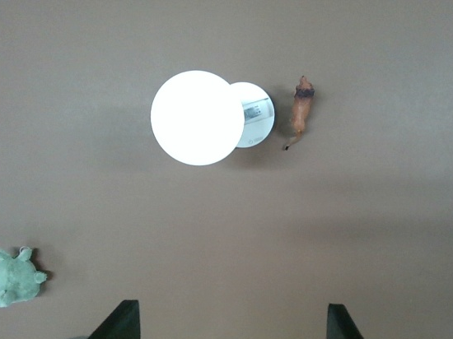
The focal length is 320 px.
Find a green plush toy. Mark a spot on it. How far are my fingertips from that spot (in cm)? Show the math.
Where the fingertips would meet: pixel (233, 321), depth: about 16.4 cm
Green plush toy: pixel (15, 277), depth: about 64.1 cm
Forward = object depth - fingertip depth = 64.1 - 16.4 = 47.7 cm
Right of the fingertips: about -47.3 cm
Down from the fingertips: about 9.3 cm
Straight-line distance = sqrt(forward^2 + right^2 + down^2) = sqrt(47.7^2 + (-47.3)^2 + 9.3^2) = 67.8 cm
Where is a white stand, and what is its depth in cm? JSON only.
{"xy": [198, 118], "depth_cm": 40.5}
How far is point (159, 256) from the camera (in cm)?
67.7
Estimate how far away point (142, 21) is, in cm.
58.7
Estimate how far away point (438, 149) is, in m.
0.632
